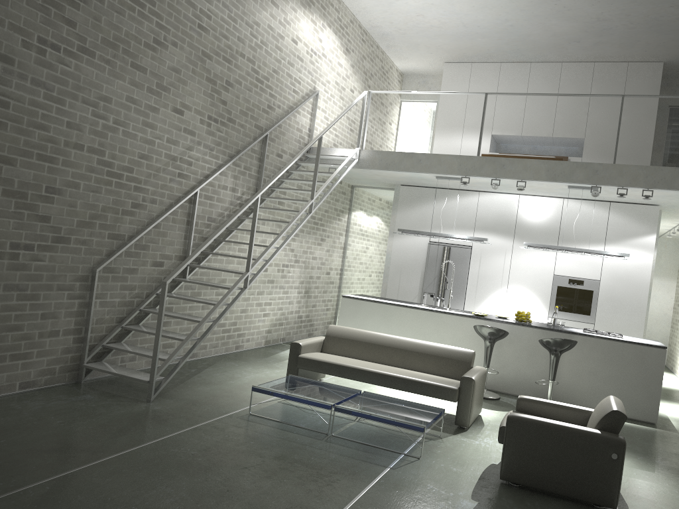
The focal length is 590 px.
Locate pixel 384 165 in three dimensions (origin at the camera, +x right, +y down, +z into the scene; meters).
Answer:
(0.71, -1.40, 9.24)

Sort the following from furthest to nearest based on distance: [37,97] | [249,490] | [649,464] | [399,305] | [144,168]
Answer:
1. [399,305]
2. [144,168]
3. [649,464]
4. [37,97]
5. [249,490]

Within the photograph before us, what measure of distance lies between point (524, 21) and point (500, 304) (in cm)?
490

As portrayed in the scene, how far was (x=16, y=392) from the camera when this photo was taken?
202 inches

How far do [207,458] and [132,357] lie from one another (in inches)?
104

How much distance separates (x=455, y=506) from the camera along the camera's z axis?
395cm

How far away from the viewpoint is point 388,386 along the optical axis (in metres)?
6.15

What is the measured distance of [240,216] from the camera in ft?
26.0

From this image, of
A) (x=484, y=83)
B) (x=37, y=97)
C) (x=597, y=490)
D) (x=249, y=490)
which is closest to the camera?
(x=249, y=490)

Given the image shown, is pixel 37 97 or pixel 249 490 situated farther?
pixel 37 97

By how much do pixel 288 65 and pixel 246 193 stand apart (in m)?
2.15

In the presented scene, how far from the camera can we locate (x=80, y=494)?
342cm

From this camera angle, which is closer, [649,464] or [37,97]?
[37,97]

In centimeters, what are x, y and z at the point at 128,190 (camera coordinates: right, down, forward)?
(-219, -67, 611)

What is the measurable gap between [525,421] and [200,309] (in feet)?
14.7

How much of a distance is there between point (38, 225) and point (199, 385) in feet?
7.58

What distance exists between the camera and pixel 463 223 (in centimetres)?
1023

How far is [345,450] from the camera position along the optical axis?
4.81 meters

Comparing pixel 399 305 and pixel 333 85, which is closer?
pixel 399 305

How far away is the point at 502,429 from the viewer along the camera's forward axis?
466 centimetres

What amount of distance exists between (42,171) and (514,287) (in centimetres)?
737

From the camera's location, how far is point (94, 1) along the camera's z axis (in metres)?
5.42

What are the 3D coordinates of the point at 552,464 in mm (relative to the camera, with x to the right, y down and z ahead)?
(1579, 1559, 4354)
